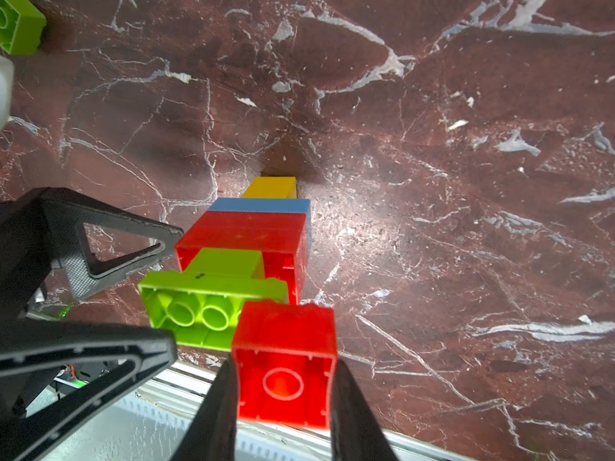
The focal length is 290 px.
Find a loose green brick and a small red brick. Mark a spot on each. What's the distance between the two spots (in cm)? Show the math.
Loose green brick: at (8, 14), depth ≈ 20.4 cm
Small red brick: at (285, 348), depth ≈ 8.7 cm
Difference in the image plane ≈ 25.4 cm
Depth difference = 20.4 - 8.7 = 11.7 cm
Straight-line distance = √(difference in the image plane² + depth difference²) = √(25.4² + 11.7²) = 28.0 cm
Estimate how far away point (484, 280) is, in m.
0.231
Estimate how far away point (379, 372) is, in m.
0.294
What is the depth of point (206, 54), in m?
0.206
